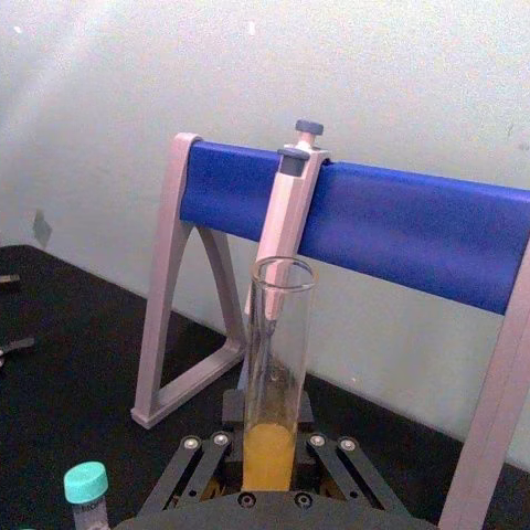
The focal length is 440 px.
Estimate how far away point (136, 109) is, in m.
0.557
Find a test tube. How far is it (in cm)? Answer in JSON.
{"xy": [85, 480], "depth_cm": 22.7}
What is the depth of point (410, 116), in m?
0.355
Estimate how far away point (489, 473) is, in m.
0.246
